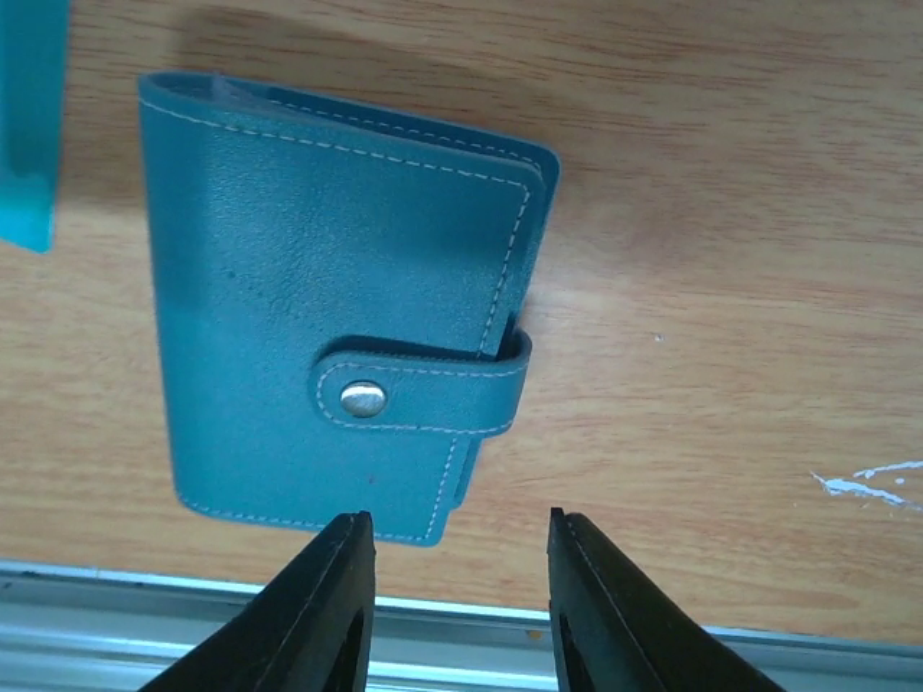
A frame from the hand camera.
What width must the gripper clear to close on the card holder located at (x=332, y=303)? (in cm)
About 7.9 centimeters.
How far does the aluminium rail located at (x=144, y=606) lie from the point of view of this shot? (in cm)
About 21.9 centimeters.
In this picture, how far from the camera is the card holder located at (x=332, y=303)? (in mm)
About 112 millimeters.
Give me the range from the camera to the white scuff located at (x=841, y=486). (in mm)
About 161 millimeters.
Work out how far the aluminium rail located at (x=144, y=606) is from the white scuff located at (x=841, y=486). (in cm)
About 24.7 centimeters.
